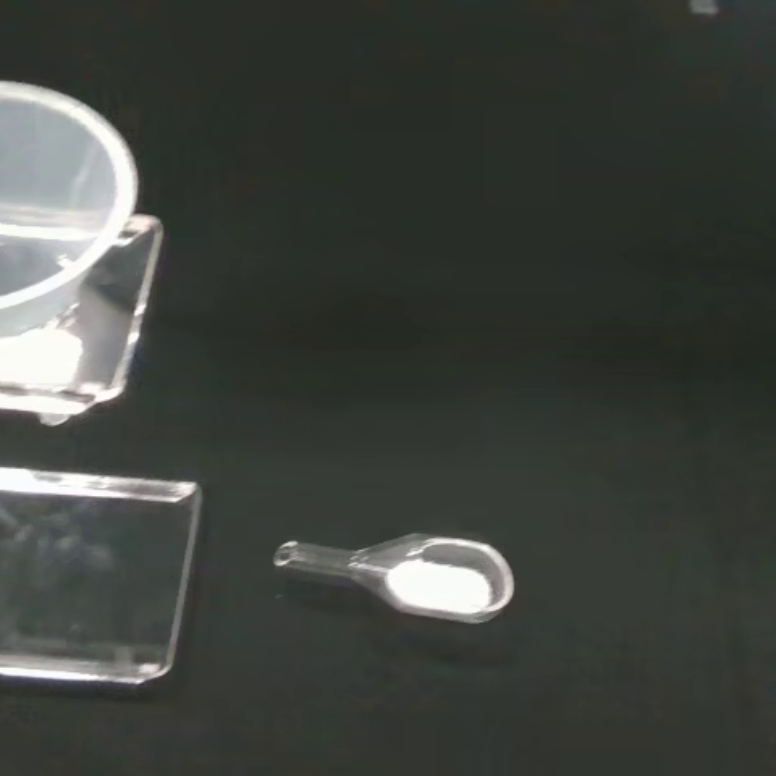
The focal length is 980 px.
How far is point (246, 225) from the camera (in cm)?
59.9
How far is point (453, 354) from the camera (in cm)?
54.6
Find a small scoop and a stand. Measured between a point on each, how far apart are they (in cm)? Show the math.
Small scoop: pixel (417, 577), depth ≈ 45.0 cm
Stand: pixel (12, 581), depth ≈ 44.1 cm
Difference across the image ≈ 18.1 cm
Depth difference = 45.0 − 44.1 = 0.9 cm
Total distance = √(difference across the image² + depth difference²) = √(18.1² + 0.9²) = 18.1 cm
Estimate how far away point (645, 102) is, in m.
0.707
